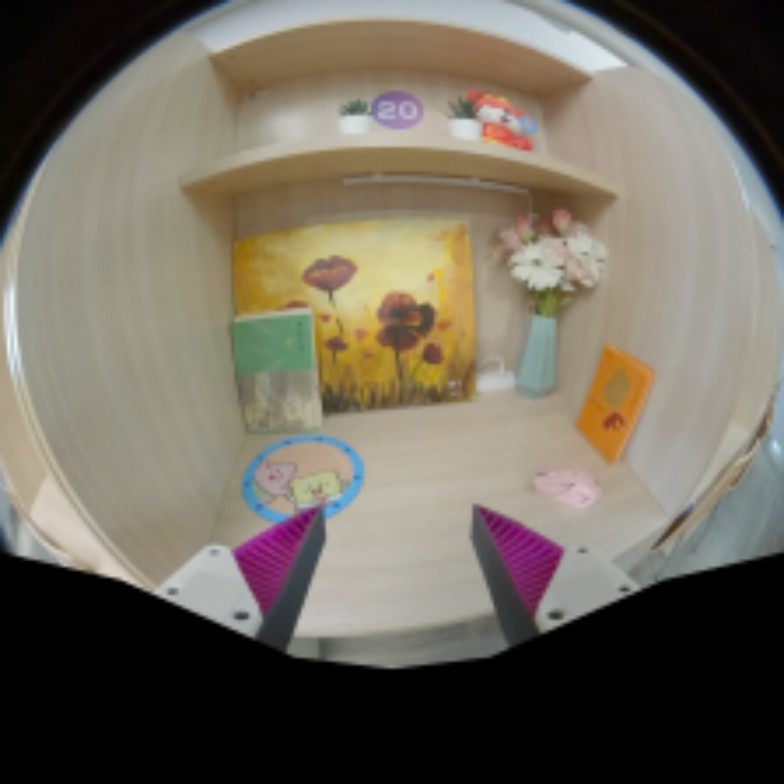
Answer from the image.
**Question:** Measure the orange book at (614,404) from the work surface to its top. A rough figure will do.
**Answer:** approximately 183 mm

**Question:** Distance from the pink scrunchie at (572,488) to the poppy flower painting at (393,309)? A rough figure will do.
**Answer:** approximately 462 mm

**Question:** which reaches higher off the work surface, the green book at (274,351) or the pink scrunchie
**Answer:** the green book

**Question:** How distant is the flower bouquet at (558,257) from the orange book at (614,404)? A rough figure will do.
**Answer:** approximately 298 mm

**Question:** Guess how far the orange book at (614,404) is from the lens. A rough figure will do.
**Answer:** approximately 455 mm

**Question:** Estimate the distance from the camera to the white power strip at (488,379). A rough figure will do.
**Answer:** approximately 713 mm

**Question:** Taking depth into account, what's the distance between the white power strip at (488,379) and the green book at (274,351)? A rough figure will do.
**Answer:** approximately 485 mm

